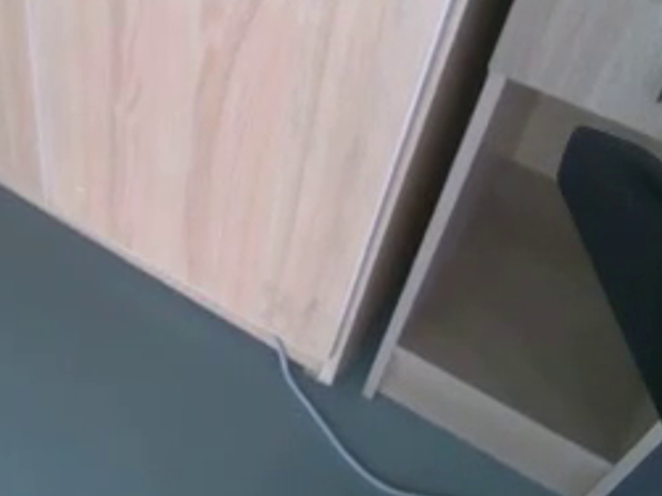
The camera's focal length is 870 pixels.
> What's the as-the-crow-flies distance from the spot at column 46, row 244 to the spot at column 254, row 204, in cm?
My estimate is 38.9 cm.
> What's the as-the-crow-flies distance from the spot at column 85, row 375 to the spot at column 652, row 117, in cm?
My estimate is 71.2 cm.
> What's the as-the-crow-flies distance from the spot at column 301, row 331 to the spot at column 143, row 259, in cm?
My estimate is 22.7 cm.
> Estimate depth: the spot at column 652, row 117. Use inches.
I'd estimate 28.8 in.
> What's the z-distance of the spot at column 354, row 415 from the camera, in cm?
The spot at column 354, row 415 sits about 116.3 cm away.
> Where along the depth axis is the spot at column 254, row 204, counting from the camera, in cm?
Somewhere near 96.3 cm.
